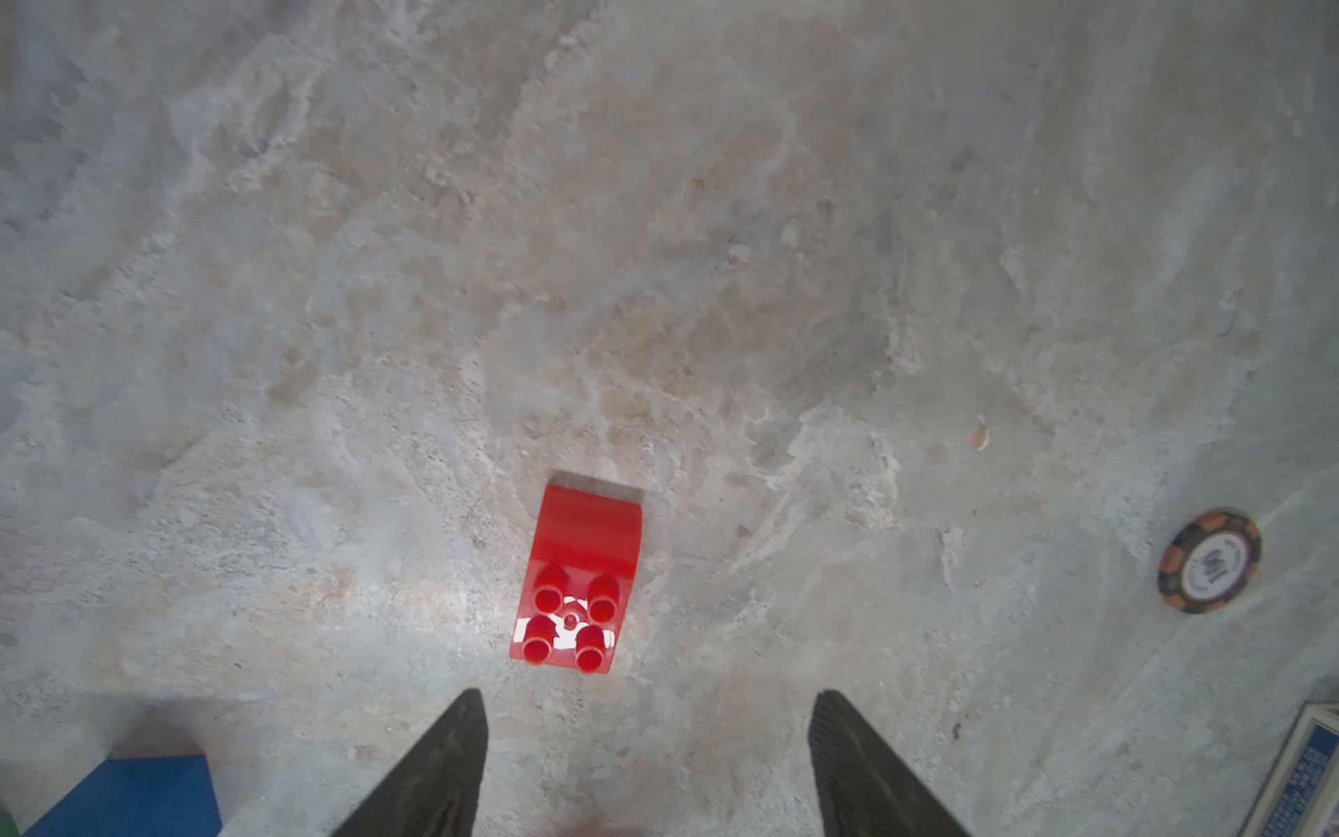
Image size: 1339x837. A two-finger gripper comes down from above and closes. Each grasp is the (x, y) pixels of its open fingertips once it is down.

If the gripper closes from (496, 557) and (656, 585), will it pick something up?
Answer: Yes

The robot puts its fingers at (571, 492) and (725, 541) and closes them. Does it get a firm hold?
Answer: No

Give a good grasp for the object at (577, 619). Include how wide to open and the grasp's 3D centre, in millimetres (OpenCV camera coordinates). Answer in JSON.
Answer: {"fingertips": [[494, 555], [658, 587]], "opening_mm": 55, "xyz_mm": [-24, 42, 156]}

